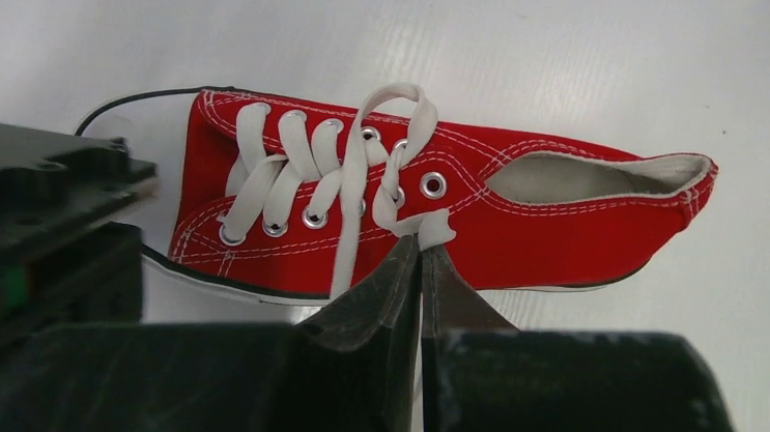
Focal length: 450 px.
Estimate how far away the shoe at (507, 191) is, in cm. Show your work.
Real size ≈ 20.3 cm
Opposite edges: (160, 197), (712, 188)
Size in pixels = sqrt((712 - 160)^2 + (197 - 188)^2) = 552 px
Distance = focal length * real size / size in pixels = 450 * 20.3 / 552 = 16.5 cm
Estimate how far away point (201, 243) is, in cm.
16.9
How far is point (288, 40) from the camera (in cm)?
23.1
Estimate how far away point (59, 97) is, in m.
0.211
